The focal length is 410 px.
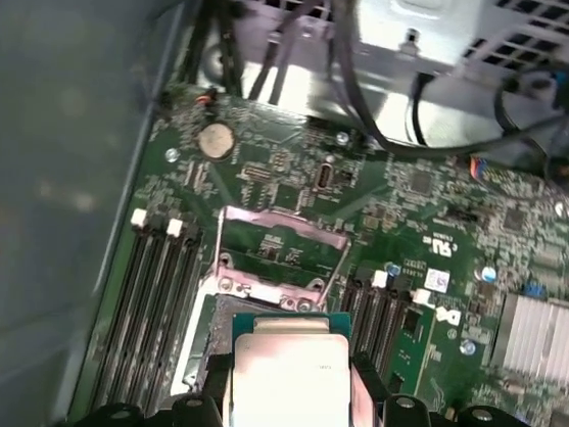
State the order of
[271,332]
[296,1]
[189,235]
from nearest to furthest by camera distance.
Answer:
[271,332]
[189,235]
[296,1]

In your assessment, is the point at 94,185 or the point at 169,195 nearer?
the point at 94,185

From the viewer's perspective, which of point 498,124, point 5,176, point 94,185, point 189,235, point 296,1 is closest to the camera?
point 5,176

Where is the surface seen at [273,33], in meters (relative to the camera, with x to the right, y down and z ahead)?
(-0.007, -0.114, 0.254)

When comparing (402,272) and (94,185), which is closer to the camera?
(94,185)

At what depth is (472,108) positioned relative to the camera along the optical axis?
0.258m

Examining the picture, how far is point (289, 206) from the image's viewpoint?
0.781 ft

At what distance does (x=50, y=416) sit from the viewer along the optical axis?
0.710ft

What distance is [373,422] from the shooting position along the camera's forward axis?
0.377 ft

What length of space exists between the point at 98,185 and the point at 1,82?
0.090 meters

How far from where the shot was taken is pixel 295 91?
0.839 ft

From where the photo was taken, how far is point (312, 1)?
9.02 inches

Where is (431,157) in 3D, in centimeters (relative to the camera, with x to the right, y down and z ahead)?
(8.7, -3.3, 24.3)

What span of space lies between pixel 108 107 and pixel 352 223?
144 millimetres

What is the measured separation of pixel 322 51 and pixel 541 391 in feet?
0.785

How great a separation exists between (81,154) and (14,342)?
8.1 cm

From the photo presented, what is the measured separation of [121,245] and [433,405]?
0.202m

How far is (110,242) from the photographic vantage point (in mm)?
226

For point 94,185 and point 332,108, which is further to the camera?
point 332,108

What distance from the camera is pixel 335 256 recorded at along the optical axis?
23.8cm

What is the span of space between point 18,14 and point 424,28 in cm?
14.1

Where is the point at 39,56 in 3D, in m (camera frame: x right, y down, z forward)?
(-0.079, -0.051, 0.126)

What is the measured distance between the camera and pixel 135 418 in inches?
4.01
